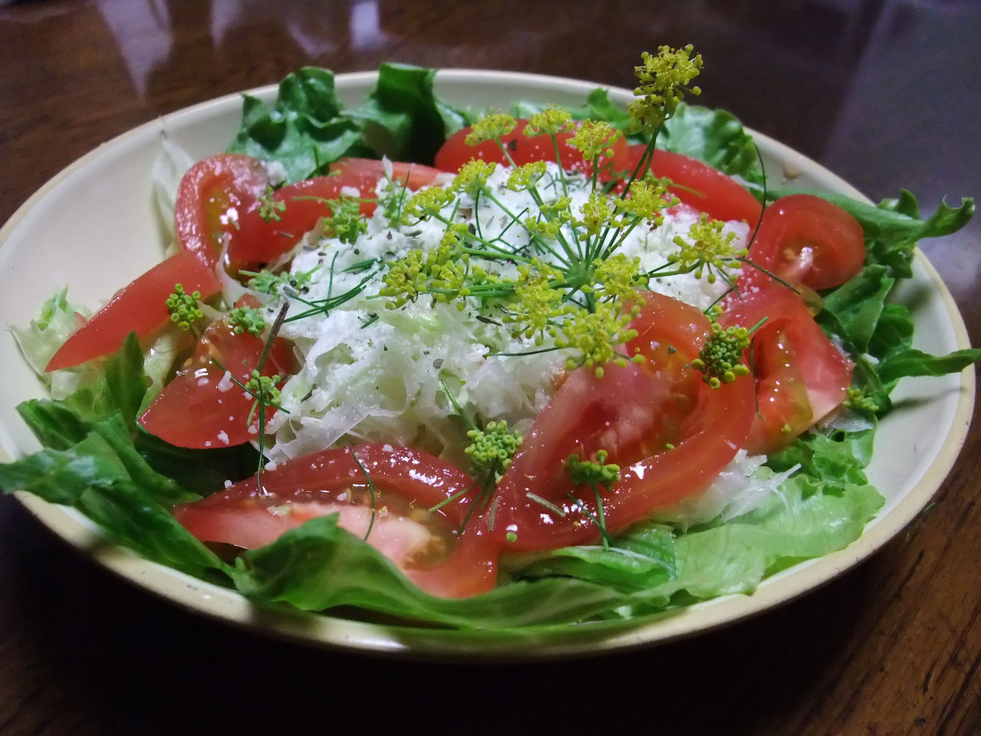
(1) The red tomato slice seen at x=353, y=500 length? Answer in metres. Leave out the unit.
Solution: 0.073
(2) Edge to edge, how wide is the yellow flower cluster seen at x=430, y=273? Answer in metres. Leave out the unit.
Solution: 0.018
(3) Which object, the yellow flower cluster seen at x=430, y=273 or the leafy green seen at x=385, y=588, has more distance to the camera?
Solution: yellow flower cluster
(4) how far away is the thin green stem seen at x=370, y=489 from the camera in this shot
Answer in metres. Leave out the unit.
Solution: 0.211
